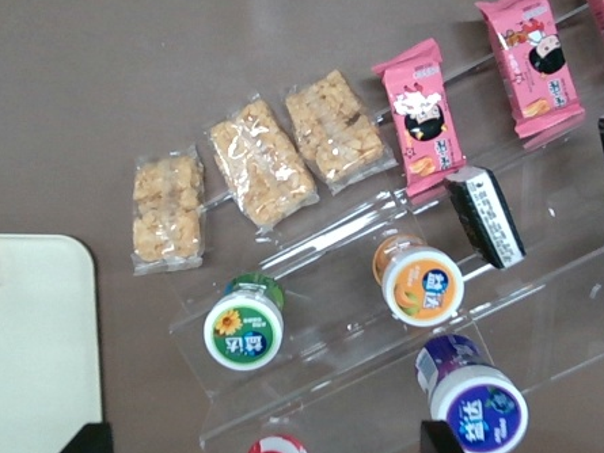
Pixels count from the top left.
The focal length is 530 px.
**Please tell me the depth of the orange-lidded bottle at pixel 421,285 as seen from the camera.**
14.1in

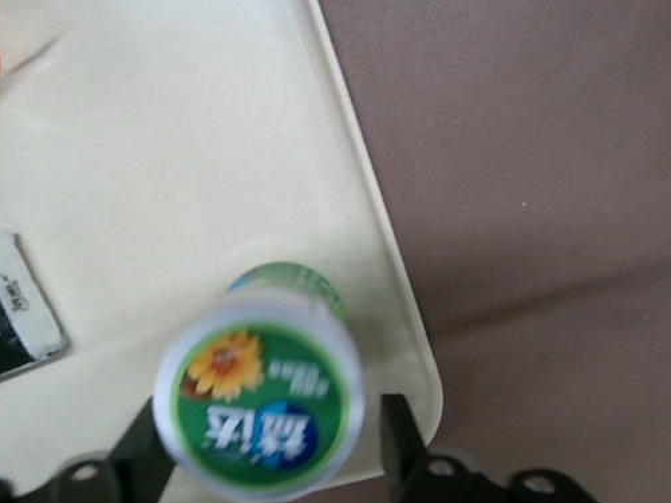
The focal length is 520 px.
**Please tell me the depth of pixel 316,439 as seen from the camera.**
5.2in

